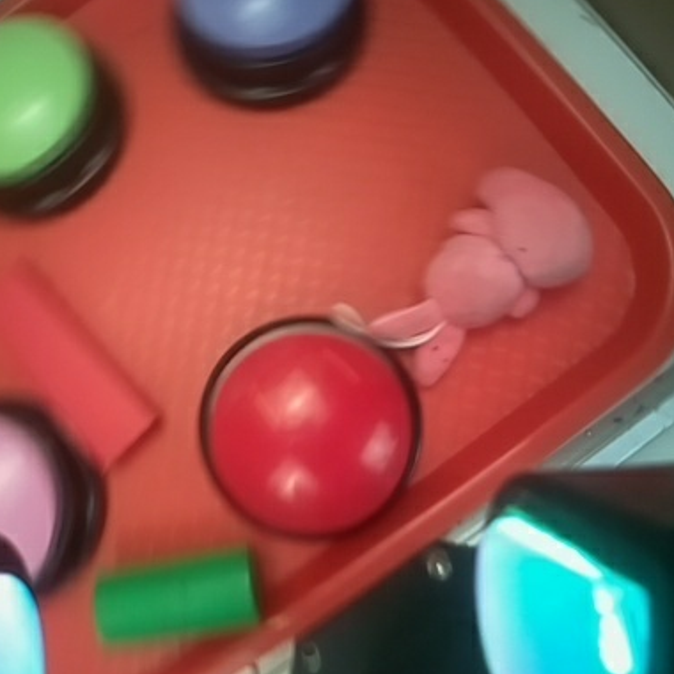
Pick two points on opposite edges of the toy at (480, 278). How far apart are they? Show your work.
True span ≈ 8.1 cm
Edge pixels: (412, 347), (564, 195)
Span in pixels = √((564 − 412)² + (347 − 195)²) = 215 px
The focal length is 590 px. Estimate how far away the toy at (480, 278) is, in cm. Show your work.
Distance = focal length × true span / span in pixels = 590 × 8.1 / 215 = 22.2 cm
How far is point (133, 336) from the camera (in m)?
0.257
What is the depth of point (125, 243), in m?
0.262
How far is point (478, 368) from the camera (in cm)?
24.0
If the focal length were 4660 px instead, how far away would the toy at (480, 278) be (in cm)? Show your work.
Distance = focal length × true span / span in pixels = 4660 × 8.1 / 215 = 175.6 cm
